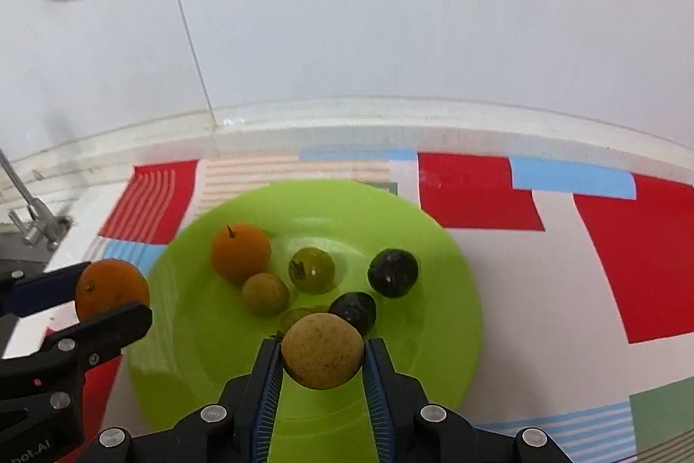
Q1. What's the yellow fruit seen at x=265, y=294's width? Measure in centimeters.
A1. 2.8 cm

Q2. distance from camera to the round yellow-brown speckled fruit seen at x=321, y=346? Measure in centimeters.
A2. 10.3 cm

Q3. From this photo, how wide is the round yellow-brown speckled fruit seen at x=321, y=346? Measure in centimeters.
A3. 2.6 cm

Q4. Can you estimate how far the yellow fruit seen at x=265, y=294 is from the large orange seen at x=107, y=284? Measure in centimeters.
A4. 9.1 cm

Q5. Work out how far the yellow fruit seen at x=265, y=294 is from the camera's viewpoint. Measure in centimeters.
A5. 19.7 cm

Q6. Tell me the distance from the camera to the large orange seen at x=107, y=284. Measure in centimeters.
A6. 13.5 cm

